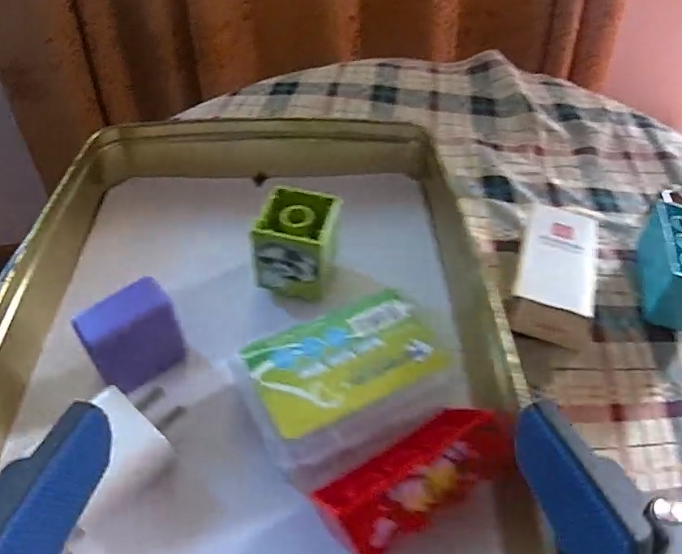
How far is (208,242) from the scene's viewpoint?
0.831ft

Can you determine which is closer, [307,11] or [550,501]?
[550,501]

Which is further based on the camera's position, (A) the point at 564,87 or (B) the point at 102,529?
(A) the point at 564,87

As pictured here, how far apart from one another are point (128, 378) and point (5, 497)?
0.408ft

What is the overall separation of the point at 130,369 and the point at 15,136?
2.946 ft

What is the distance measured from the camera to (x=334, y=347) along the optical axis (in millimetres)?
184

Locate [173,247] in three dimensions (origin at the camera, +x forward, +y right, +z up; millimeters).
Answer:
(250, -88, 15)

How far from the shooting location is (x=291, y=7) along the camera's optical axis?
59.5 cm

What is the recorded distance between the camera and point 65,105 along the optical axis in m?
0.61

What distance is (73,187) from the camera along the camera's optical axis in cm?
23.2

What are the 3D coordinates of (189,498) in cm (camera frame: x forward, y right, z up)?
(16.4, -5.5, -8.2)

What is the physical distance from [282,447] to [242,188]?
0.551ft

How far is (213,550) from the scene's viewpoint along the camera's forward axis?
152 mm

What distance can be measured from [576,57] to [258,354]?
0.66 m

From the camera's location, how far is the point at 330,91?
0.38 meters

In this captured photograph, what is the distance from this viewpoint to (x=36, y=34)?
0.52 metres

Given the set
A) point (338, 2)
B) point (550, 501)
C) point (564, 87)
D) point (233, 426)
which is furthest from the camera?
point (338, 2)

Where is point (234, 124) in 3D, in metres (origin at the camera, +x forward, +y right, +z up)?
(0.263, -0.059, 0.085)

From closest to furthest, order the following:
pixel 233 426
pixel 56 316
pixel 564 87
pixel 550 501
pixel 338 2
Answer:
pixel 550 501
pixel 233 426
pixel 56 316
pixel 564 87
pixel 338 2

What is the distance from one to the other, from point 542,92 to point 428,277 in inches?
9.93

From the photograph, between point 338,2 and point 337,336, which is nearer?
point 337,336

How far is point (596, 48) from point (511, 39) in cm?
12.8

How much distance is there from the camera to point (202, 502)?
6.45 inches
